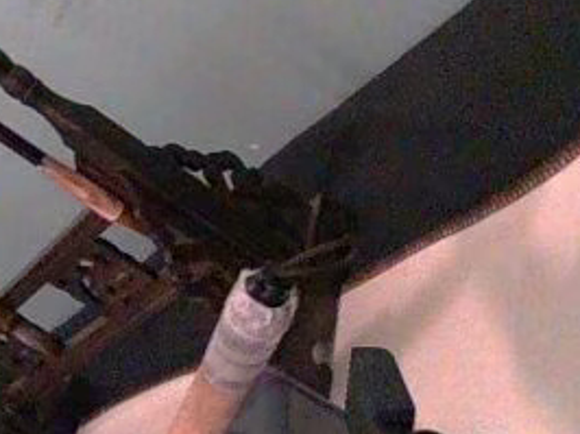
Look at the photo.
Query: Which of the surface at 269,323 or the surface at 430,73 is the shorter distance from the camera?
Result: surface at 269,323
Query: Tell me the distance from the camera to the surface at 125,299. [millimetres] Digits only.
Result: 406
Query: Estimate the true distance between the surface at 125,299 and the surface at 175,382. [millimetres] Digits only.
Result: 81
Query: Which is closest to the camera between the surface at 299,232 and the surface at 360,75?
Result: surface at 299,232
